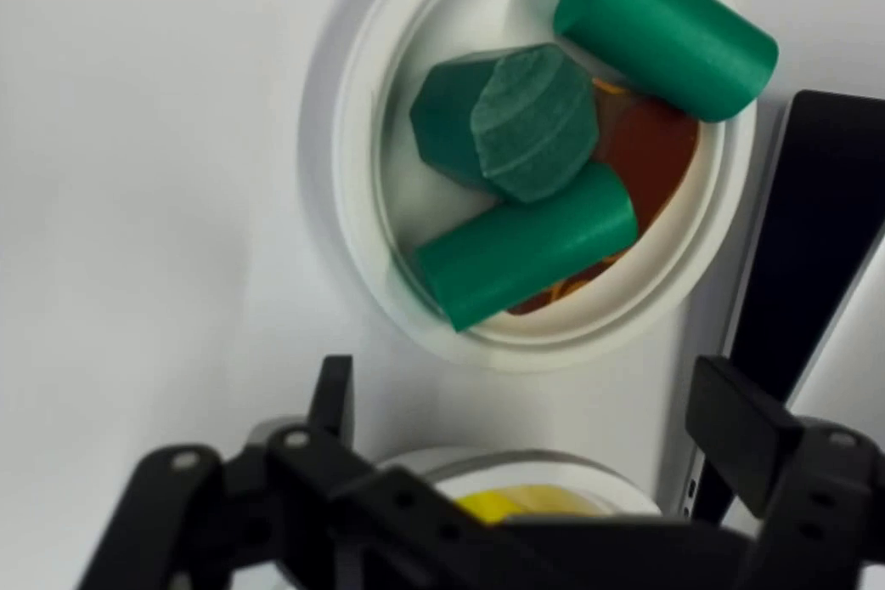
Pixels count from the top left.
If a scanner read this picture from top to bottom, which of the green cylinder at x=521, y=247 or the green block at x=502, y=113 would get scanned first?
The green block.
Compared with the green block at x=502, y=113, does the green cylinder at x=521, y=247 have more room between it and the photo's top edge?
Yes.
